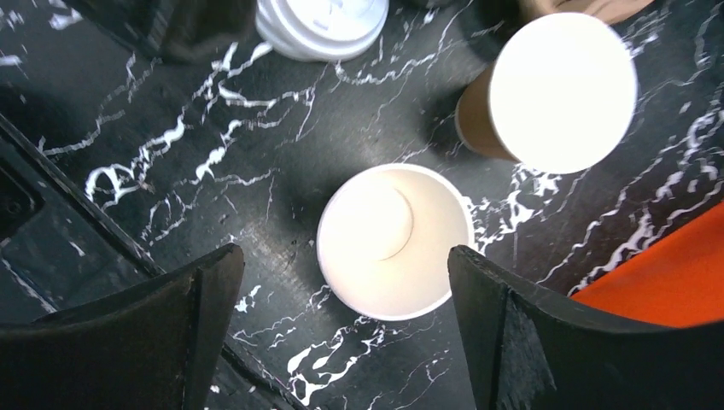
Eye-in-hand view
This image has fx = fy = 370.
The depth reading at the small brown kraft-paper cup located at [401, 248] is 295 mm.
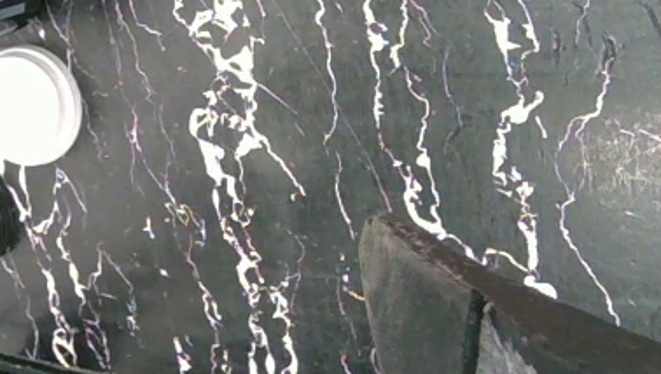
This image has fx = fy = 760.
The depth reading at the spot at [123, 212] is 545 mm.
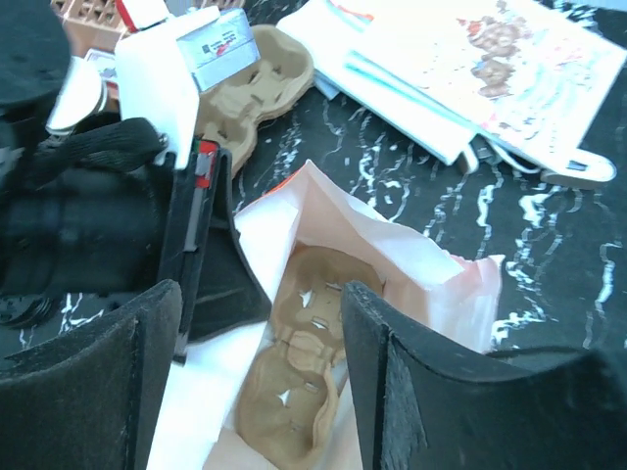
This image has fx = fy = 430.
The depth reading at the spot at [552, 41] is 538 mm.
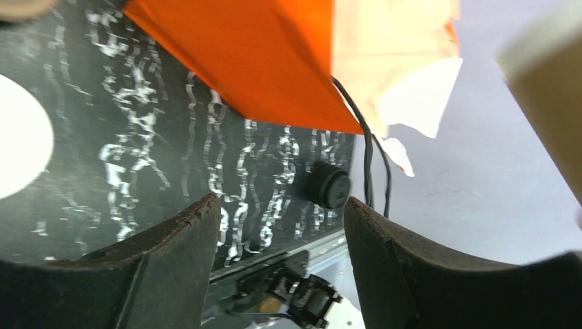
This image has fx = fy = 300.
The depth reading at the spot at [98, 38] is 293 mm.
